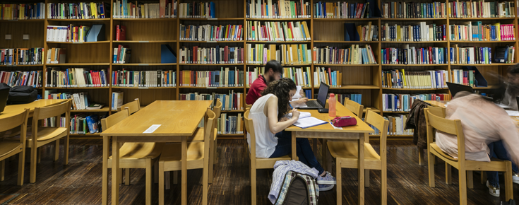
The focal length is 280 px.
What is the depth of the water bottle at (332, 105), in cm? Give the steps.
Opposite edges: (332, 93), (332, 116)
True size ≈ 21.5 cm
Apparent size = 116 − 93 = 23 px
Depth = focal length × true size ÷ apparent size = 280 × 21.5 ÷ 23 = 261.7 cm
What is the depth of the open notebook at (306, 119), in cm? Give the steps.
Opposite edges: (285, 115), (327, 122)
True size ≈ 34.3 cm
Apparent size = √((327 − 285)² + (122 − 115)²) = 43 px
Depth = focal length × true size ÷ apparent size = 280 × 34.3 ÷ 43 = 223.3 cm
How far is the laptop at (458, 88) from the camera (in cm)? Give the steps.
Opposite edges: (448, 87), (474, 92)
True size ≈ 29.4 cm
Apparent size = √((474 − 448)² + (92 − 87)²) = 26 px
Depth = focal length × true size ÷ apparent size = 280 × 29.4 ÷ 26 = 316.6 cm
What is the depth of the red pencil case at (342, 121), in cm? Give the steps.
Opposite edges: (332, 122), (356, 120)
True size ≈ 18.6 cm
Apparent size = √((356 − 332)² + (122 − 120)²) = 24 px
Depth = focal length × true size ÷ apparent size = 280 × 18.6 ÷ 24 = 217.0 cm
